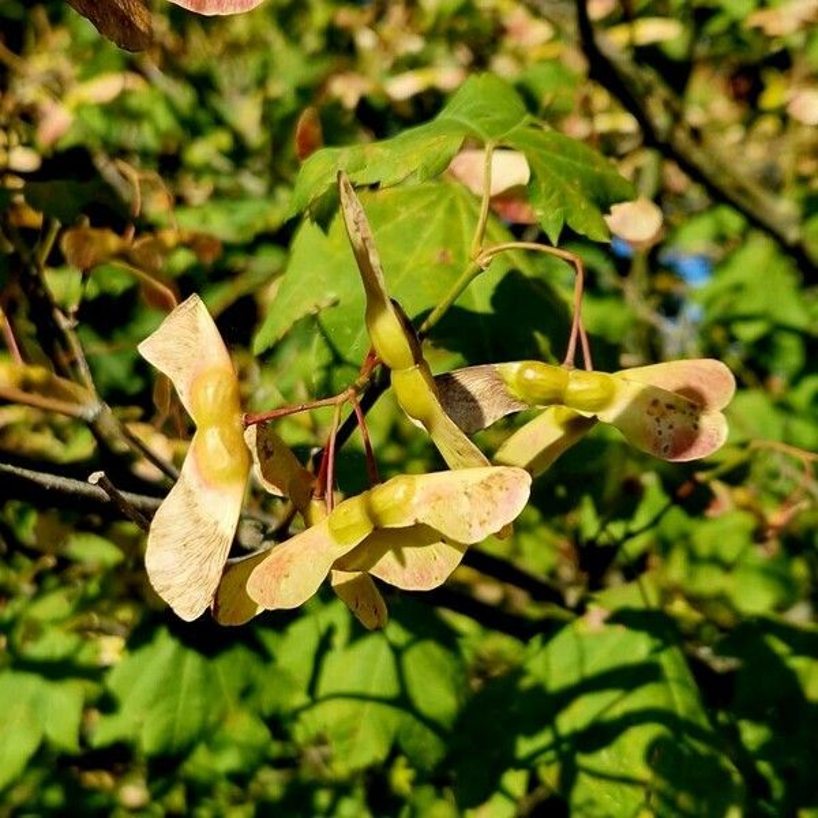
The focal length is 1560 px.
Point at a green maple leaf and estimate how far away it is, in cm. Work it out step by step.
Pixel: (484, 123)
Edges: (315, 153), (629, 183)
Size in pixels = sqrt((629 - 315)**2 + (183 - 153)**2) = 315 px
True size ~ 4.8 cm
Depth = focal length * true size / size in pixels = 1560 * 4.8 / 315 = 23.8 cm
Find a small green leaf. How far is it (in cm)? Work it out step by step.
Pixel: (409, 271)
Edges: (281, 280), (532, 263)
Size in pixels = sqrt((532 - 281)**2 + (280 - 263)**2) = 252 px
True size ~ 4.1 cm
Depth = focal length * true size / size in pixels = 1560 * 4.1 / 252 = 25.4 cm
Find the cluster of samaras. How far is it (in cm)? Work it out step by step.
Pixel: (405, 503)
Edges: (156, 516), (732, 385)
Size in pixels = sqrt((732 - 156)**2 + (516 - 385)**2) = 591 px
True size ~ 7.3 cm
Depth = focal length * true size / size in pixels = 1560 * 7.3 / 591 = 19.3 cm
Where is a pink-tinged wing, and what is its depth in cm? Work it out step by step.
Pixel: (192, 536)
Edges: (175, 611), (239, 438)
Size in pixels = sqrt((239 - 175)**2 + (611 - 438)**2) = 184 px
True size ~ 2.2 cm
Depth = focal length * true size / size in pixels = 1560 * 2.2 / 184 = 18.7 cm
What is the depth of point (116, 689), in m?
0.323
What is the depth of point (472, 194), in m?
0.276
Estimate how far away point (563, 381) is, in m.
0.203
